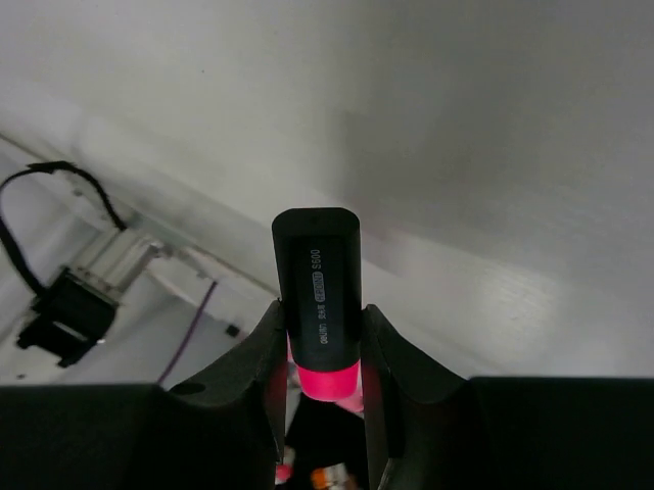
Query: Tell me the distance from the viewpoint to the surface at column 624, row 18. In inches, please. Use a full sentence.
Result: Measured from the camera, the surface at column 624, row 18 is 2.7 inches away.
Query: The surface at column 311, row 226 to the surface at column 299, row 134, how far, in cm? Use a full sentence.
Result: A straight line from the surface at column 311, row 226 to the surface at column 299, row 134 would be 5.5 centimeters long.
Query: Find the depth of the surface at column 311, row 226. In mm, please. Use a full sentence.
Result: The range from the camera to the surface at column 311, row 226 is 111 millimeters.
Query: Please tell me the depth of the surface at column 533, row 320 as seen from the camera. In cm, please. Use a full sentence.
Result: The surface at column 533, row 320 appears at a camera distance of 17.3 centimeters.
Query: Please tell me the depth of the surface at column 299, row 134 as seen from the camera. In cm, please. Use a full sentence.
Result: The surface at column 299, row 134 is at a depth of 15.2 centimeters.
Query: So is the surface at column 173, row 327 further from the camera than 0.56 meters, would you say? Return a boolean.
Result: true
